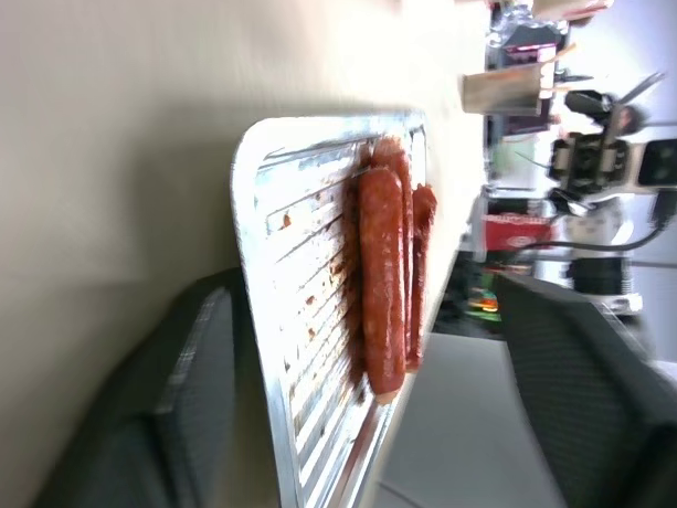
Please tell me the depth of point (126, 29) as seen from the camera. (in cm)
7.4 centimetres
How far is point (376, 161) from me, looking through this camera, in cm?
17.1 centimetres
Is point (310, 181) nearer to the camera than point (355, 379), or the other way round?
point (310, 181)
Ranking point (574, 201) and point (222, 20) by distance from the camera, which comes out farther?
point (574, 201)
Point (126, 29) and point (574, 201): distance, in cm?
52.3 centimetres
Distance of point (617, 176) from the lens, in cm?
45.5 centimetres
